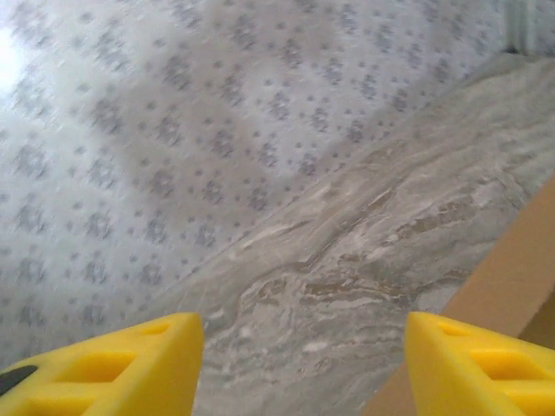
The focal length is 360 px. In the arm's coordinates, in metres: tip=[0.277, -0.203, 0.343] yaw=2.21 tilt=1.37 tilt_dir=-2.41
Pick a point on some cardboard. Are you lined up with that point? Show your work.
Cardboard: at (526, 291)
Where the gripper would land, going straight down: below the image
Offset right in the image ≈ 0.094 m
Offset up in the image ≈ 0.097 m
Image right, in the arm's axes = (cos(yaw), sin(yaw)) = (cos(2.21), sin(2.21)) = (-0.597, 0.803)
Image up, in the arm's axes = (-sin(yaw), cos(yaw)) = (-0.803, -0.597)
Move = offset right · image right + offset up · image up = 0.094 · (-0.597, 0.803) + 0.097 · (-0.803, -0.597) = (-0.134, 0.018) m
New position = tip + move = (0.277, -0.203) + (-0.134, 0.018) = (0.143, -0.185) m
Distance to move = √((-0.134)² + 0.018²) = 0.135 m
Lined up (within 0.02 m)? 0.135 ≥ 0.02, so no
